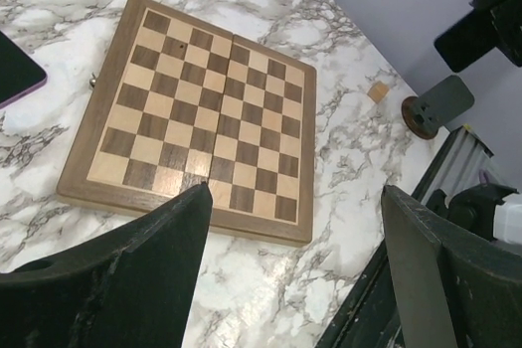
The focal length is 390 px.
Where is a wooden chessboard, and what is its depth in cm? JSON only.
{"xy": [195, 103], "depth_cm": 49.0}
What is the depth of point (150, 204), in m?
0.411
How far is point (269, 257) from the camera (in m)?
0.482
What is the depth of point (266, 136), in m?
0.526
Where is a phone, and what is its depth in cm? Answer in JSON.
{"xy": [16, 76], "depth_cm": 41.1}
